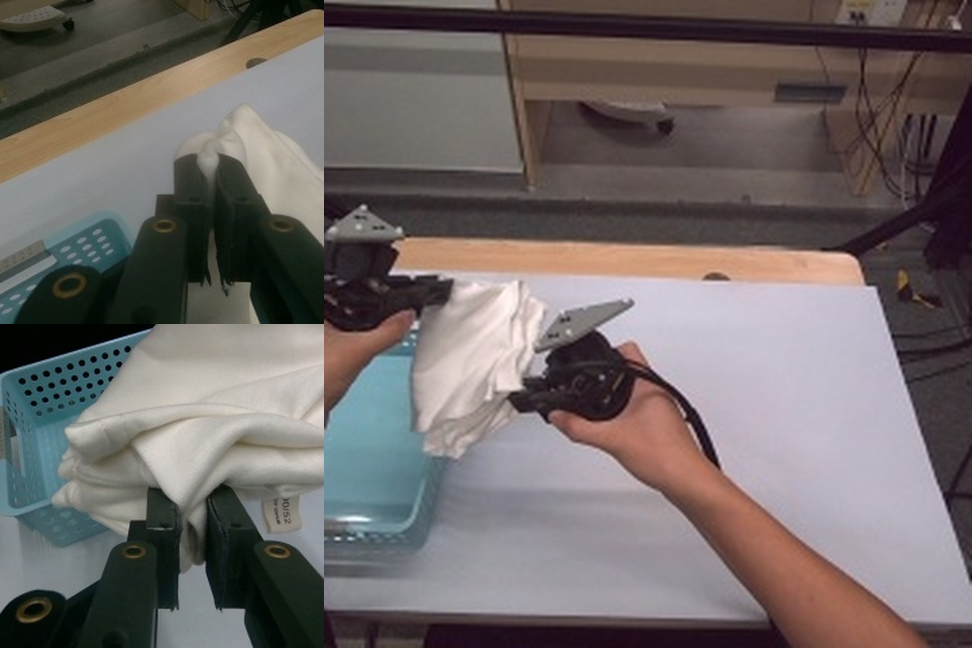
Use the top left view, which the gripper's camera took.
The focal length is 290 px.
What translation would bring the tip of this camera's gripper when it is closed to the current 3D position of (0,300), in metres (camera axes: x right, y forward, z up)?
(-0.154, 0.145, -0.112)

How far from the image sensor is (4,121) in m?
1.316

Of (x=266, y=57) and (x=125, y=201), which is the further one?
(x=266, y=57)

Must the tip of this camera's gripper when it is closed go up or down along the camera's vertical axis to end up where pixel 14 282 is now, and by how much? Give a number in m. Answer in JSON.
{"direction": "down", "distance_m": 0.115}

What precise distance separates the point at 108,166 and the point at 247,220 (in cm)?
32.4

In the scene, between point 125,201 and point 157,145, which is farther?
point 157,145

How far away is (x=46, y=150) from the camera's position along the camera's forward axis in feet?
1.426

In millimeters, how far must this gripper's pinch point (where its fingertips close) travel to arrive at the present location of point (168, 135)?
302

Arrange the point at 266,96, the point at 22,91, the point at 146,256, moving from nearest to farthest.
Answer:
the point at 146,256 < the point at 266,96 < the point at 22,91

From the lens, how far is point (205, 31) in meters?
1.621

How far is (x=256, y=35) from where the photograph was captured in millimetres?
572

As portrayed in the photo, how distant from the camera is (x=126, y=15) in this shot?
172.5 cm

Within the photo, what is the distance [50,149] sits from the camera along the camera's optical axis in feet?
1.428

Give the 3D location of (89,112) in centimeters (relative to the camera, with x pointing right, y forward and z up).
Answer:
(-11.5, 47.5, 7.9)

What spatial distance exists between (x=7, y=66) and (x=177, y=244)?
1.709 metres

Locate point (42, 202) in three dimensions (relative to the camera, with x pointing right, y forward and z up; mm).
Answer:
(-144, 362, -50)

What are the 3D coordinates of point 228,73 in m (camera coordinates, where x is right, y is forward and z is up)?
(0.119, 0.513, 0.156)

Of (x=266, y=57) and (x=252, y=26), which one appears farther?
(x=252, y=26)

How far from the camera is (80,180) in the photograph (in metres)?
0.378

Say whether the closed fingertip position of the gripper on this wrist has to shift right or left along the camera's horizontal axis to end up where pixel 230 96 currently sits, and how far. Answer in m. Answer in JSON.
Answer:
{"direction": "right", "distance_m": 0.091}

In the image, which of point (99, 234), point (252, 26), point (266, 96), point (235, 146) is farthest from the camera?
point (252, 26)

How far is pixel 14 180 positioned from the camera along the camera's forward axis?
38.2cm

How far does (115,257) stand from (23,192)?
0.150 metres

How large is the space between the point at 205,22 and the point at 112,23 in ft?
1.746

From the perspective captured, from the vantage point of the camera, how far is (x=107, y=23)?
1.684m

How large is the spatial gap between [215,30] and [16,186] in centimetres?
154.2

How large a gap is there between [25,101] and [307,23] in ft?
3.922
